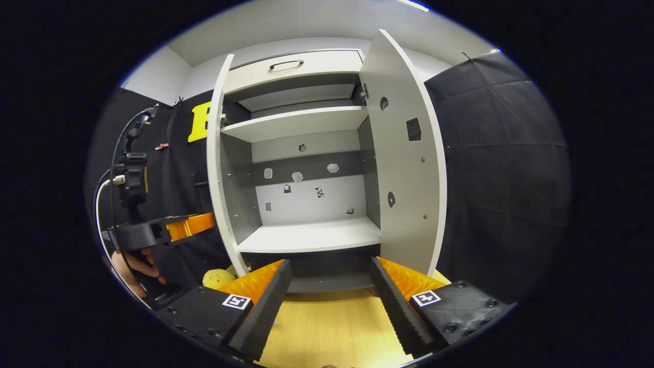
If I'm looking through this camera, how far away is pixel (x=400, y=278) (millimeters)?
approx. 99 millimeters
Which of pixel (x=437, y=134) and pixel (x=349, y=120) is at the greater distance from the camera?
pixel (x=349, y=120)
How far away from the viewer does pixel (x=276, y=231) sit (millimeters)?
approx. 642 millimeters
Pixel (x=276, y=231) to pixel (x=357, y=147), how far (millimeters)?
approx. 552 millimeters
